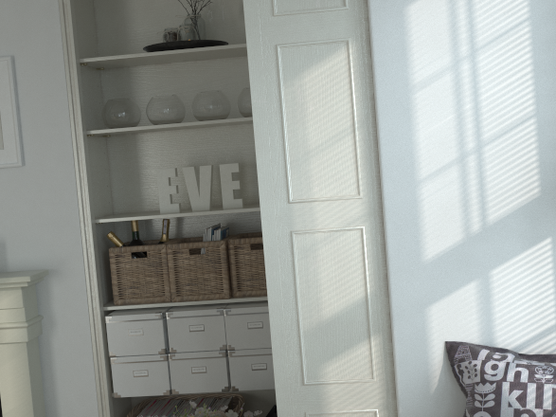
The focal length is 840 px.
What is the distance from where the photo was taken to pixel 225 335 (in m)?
3.80

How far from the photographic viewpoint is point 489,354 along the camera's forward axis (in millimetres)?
2602

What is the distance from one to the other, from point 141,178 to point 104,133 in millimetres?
389

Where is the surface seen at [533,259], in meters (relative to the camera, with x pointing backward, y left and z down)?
(-2.63, -0.81, 0.16)

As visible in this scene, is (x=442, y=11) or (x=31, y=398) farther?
(x=31, y=398)

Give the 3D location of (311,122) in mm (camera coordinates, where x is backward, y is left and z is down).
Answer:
(-2728, -108, -279)

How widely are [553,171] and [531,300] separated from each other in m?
0.42

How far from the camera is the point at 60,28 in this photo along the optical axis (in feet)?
12.5

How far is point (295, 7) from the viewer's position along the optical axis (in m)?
2.71

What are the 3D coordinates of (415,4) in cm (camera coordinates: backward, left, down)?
(-262, -43, -64)

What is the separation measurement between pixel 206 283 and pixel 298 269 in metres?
1.18

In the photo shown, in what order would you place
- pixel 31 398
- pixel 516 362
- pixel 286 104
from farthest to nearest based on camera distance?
pixel 31 398
pixel 286 104
pixel 516 362

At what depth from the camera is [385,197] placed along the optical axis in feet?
8.78

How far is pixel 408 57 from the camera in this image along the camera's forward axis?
2.64 metres

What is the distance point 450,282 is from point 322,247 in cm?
43

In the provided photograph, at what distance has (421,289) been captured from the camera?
268 centimetres

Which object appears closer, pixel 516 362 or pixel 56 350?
pixel 516 362

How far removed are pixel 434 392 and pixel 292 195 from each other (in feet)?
2.58

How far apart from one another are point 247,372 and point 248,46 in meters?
1.64

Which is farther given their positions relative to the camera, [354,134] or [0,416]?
[0,416]

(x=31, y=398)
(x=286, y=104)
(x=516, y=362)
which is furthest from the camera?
(x=31, y=398)

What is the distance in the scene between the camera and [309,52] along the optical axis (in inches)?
107

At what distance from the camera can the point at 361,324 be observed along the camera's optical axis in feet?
9.03
